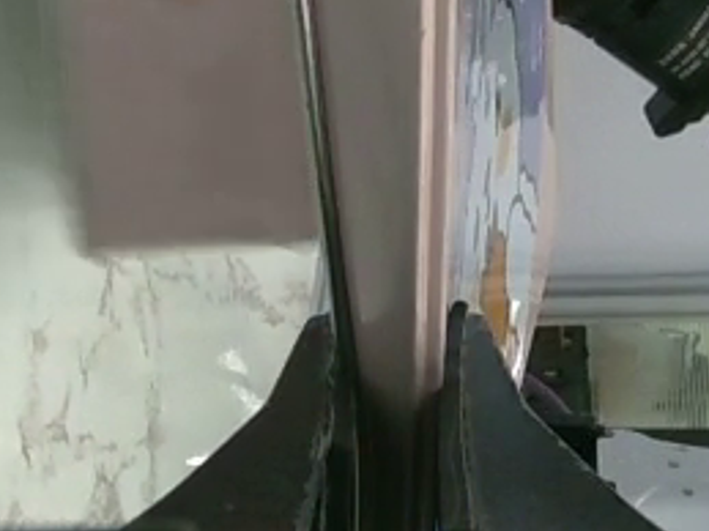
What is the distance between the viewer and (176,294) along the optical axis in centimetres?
40.9

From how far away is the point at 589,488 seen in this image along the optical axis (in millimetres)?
83

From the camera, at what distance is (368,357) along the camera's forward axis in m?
0.115

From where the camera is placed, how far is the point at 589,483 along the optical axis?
0.277 ft

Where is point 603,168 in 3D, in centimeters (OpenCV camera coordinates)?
(18.9, -7.4, 80.4)

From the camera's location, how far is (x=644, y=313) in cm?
90.2

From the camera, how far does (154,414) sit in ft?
1.274

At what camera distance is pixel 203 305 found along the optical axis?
435 millimetres

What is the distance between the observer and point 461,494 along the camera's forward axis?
8.4cm

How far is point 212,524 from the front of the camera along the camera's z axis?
76 millimetres

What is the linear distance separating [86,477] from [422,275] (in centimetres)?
24.8

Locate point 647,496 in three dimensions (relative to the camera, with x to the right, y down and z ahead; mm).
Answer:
(135, 106, 494)

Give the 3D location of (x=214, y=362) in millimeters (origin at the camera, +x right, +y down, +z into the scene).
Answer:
(-57, 39, 449)
